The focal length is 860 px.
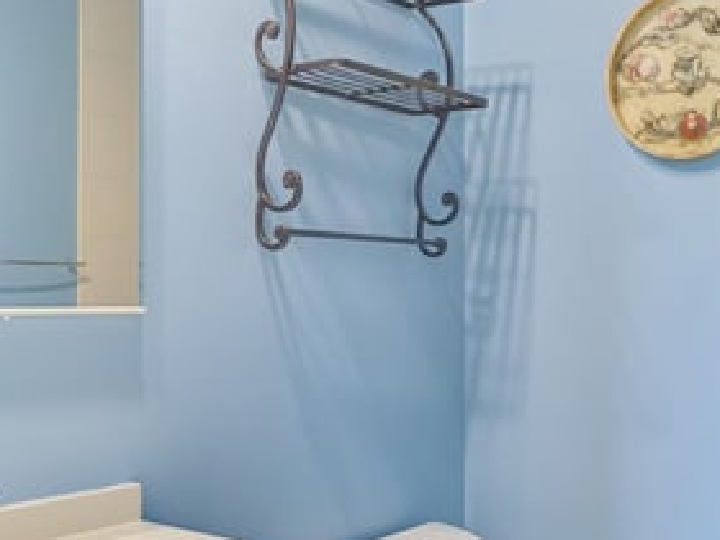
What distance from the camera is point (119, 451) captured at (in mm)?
1224

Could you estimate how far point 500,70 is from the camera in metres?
1.78

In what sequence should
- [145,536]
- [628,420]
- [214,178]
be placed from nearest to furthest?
[145,536]
[214,178]
[628,420]

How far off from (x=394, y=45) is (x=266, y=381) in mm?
690

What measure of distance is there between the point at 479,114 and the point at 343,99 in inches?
15.2

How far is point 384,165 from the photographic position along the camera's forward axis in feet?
5.33

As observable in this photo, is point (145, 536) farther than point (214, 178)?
No

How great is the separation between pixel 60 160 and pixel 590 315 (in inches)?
38.2

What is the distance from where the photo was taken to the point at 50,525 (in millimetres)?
1127

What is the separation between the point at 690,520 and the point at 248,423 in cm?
83

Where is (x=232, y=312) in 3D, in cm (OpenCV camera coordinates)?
(-19, 7, 136)

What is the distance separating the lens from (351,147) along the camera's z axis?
156 centimetres

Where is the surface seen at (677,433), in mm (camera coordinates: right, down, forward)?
(599, 310, 1541)

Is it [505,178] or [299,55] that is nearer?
[299,55]

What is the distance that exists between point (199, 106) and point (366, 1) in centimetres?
44

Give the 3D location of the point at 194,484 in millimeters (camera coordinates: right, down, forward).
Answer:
(-233, 313, 1303)

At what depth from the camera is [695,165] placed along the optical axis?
1535 millimetres

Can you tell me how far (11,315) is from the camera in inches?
45.2

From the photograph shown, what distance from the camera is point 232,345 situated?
1363 millimetres

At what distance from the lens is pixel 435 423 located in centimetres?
174

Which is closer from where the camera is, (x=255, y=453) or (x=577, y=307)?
(x=255, y=453)

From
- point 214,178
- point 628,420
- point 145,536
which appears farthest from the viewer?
point 628,420

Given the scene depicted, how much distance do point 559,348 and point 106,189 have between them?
0.90 metres
